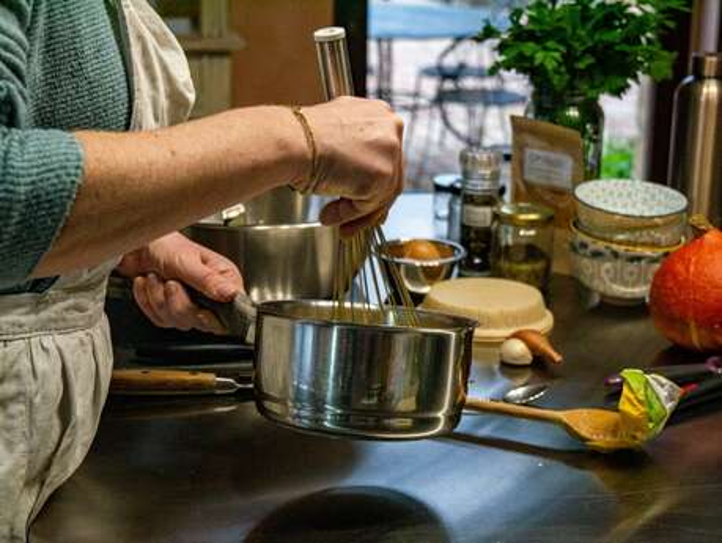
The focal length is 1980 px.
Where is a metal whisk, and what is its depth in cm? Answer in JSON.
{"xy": [367, 238], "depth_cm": 167.3}
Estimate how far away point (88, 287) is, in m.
1.621
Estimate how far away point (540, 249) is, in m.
2.137
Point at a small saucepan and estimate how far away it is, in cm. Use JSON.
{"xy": [356, 367], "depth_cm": 155.2}
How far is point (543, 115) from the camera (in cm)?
222.1
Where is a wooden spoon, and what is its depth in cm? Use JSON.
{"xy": [568, 419], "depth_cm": 171.2}
